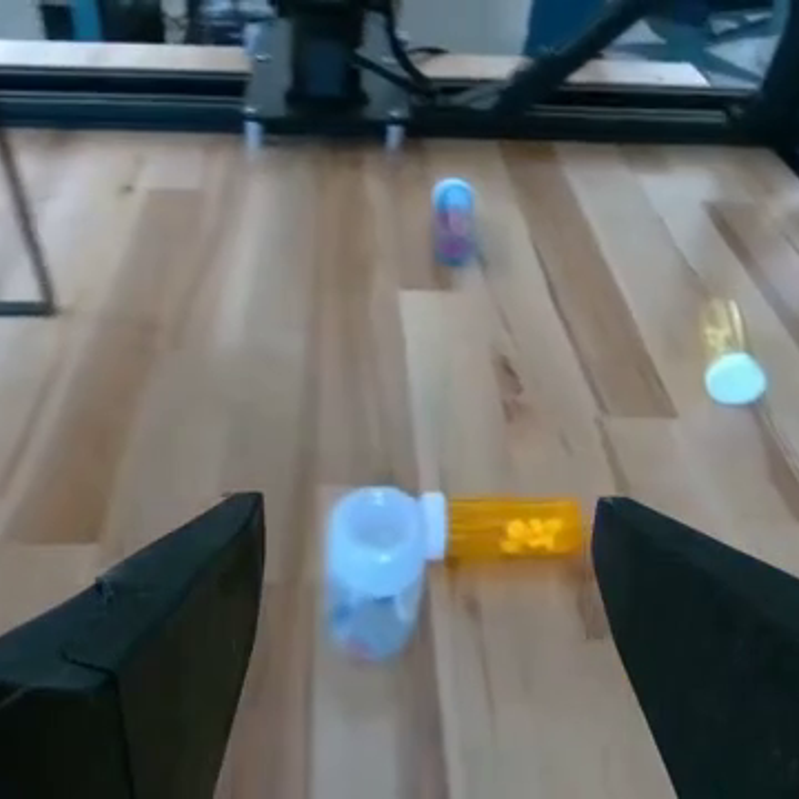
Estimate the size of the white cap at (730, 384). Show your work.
Real size ≈ 2.8 cm
Endpoints: (715, 400), (756, 359)
Apparent size = √((756 - 715)² + (400 - 359)²) = 58 px
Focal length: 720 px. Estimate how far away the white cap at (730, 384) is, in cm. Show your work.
Depth = focal length · real size / apparent size = 720 · 2.8 / 58 = 34.8 cm
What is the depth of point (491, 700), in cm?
25.3
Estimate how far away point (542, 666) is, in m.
0.262
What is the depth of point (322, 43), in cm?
52.3
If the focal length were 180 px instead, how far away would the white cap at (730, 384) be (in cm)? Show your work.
Depth = focal length · real size / apparent size = 180 · 2.8 / 58 = 8.7 cm
